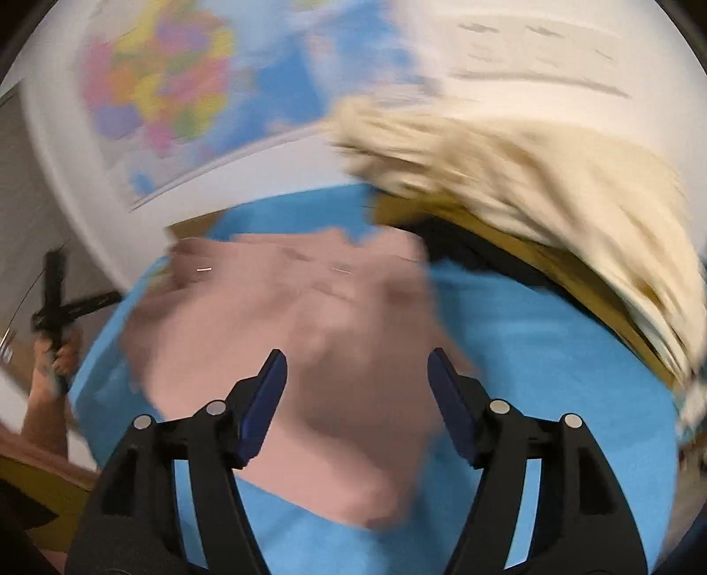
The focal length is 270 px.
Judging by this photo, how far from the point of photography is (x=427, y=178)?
235 mm

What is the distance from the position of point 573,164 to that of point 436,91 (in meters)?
0.213

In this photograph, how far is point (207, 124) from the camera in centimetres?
36.9

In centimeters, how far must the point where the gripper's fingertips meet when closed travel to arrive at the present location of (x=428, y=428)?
8.8

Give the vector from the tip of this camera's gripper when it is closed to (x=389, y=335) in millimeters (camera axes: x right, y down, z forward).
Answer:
(25, 2, 80)

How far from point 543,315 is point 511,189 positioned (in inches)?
4.54

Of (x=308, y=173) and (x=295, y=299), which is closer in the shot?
(x=295, y=299)

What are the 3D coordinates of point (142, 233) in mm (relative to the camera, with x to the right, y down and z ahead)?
(-726, -179, 706)

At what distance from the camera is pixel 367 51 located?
0.241 m

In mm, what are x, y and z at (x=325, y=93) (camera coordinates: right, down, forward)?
(-41, -258, 298)

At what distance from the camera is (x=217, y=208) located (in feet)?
1.705

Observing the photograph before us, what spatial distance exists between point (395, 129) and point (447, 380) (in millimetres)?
229

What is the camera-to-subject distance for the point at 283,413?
0.183 metres

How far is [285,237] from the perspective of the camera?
353mm

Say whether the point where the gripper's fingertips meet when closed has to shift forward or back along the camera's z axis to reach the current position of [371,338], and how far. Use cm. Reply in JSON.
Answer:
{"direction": "forward", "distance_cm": 8.0}

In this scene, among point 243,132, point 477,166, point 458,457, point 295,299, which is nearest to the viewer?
point 458,457

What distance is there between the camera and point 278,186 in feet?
1.432

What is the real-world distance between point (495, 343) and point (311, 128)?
14.05 inches

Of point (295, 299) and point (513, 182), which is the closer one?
point (513, 182)

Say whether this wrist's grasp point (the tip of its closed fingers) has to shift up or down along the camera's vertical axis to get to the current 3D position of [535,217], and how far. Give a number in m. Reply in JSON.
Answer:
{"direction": "up", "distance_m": 0.086}

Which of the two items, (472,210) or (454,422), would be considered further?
(472,210)

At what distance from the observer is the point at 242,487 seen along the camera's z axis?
0.169 m

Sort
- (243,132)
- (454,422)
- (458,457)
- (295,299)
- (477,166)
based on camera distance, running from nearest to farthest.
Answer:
(454,422), (458,457), (477,166), (295,299), (243,132)

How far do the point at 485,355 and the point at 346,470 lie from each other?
137 millimetres

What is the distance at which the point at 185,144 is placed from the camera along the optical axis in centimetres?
40.9

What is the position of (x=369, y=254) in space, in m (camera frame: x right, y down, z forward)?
(0.012, -0.030, 0.258)

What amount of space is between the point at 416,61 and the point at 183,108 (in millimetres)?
408
